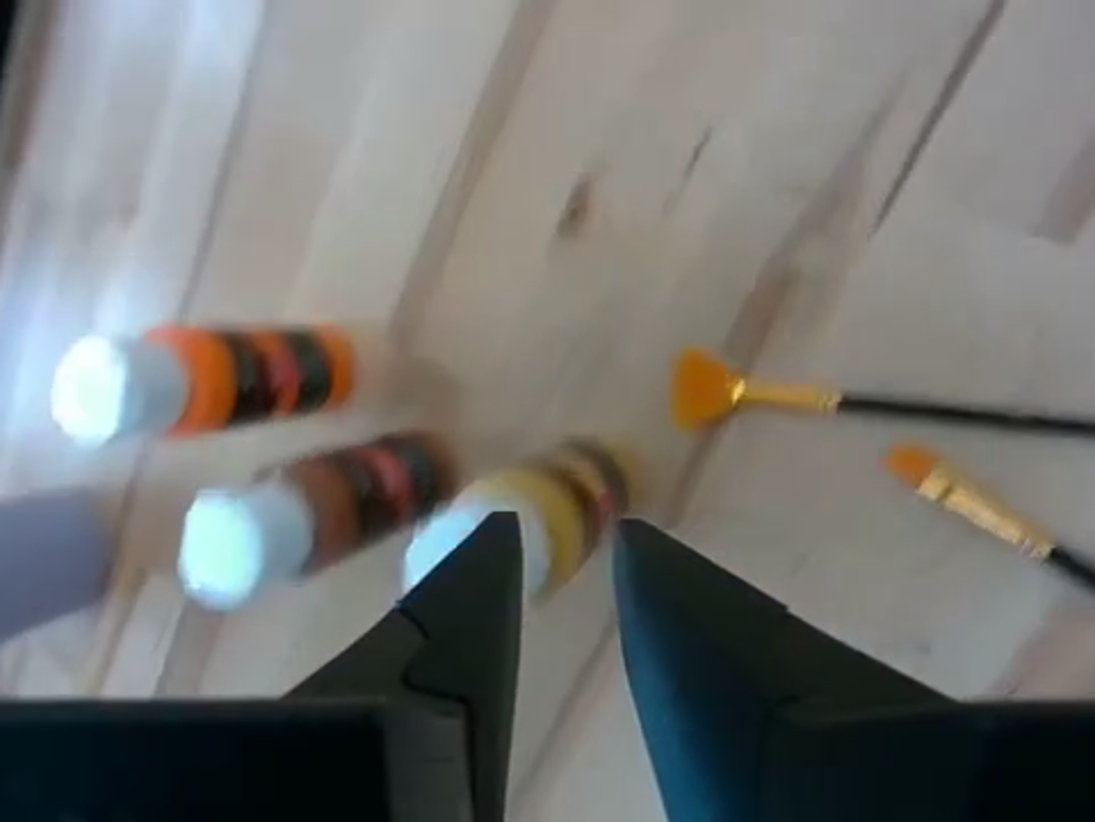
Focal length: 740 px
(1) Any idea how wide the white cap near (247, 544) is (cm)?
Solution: 3.3
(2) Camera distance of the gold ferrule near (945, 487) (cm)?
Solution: 20.5
